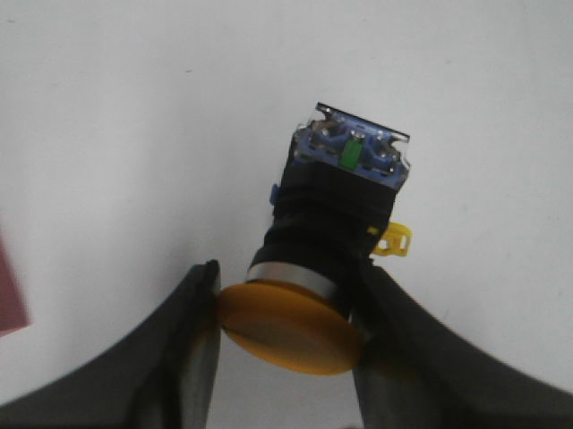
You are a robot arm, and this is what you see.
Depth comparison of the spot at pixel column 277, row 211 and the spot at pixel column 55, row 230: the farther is the spot at pixel column 55, row 230.
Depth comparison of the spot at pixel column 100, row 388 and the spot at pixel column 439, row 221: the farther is the spot at pixel column 439, row 221.
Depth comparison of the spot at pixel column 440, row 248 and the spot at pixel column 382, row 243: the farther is the spot at pixel column 440, row 248.
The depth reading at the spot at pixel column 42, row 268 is 179 mm.
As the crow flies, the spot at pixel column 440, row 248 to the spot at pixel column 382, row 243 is 41 mm.
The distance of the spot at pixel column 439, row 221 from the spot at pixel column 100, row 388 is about 157 mm.
